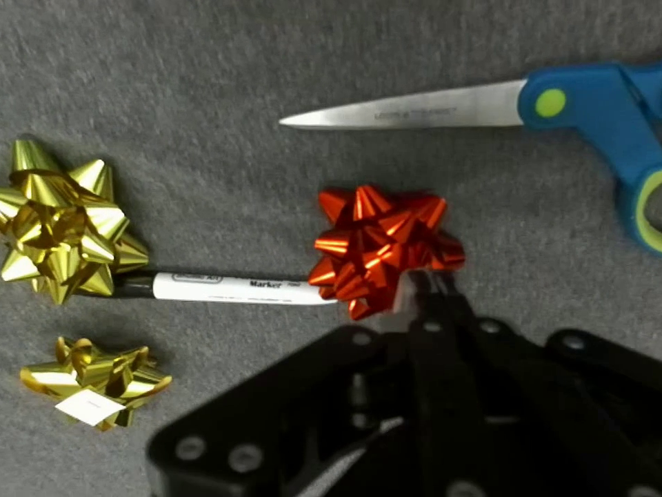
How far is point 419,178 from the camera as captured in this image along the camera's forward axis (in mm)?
203

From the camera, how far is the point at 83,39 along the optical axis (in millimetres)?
184

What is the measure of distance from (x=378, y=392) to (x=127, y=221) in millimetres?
139

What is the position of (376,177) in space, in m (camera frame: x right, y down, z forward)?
(0.018, -0.029, 0.205)

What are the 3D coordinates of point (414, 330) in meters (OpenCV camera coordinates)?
(0.021, 0.021, 0.126)

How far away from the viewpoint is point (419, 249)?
18.1 cm

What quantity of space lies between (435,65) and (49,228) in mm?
163

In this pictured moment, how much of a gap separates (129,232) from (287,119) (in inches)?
3.77

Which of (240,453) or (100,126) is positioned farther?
(100,126)

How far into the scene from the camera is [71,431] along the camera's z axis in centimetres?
33.1

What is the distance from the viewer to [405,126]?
18.5 centimetres

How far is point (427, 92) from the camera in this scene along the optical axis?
0.586ft

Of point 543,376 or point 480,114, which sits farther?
point 480,114

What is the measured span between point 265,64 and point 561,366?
0.458ft

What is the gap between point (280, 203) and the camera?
8.48 inches

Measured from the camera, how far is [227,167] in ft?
0.682

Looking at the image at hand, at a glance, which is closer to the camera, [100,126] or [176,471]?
[176,471]

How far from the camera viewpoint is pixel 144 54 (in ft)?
0.608

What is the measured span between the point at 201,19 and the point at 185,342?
0.165 metres

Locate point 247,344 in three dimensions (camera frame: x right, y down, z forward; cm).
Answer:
(-4.4, 5.1, 27.0)

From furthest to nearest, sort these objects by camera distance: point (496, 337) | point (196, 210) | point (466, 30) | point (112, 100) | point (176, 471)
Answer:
point (196, 210) > point (112, 100) > point (466, 30) > point (496, 337) > point (176, 471)

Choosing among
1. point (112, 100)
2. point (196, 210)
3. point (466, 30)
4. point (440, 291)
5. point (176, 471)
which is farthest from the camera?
point (196, 210)

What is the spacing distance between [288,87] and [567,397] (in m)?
0.142
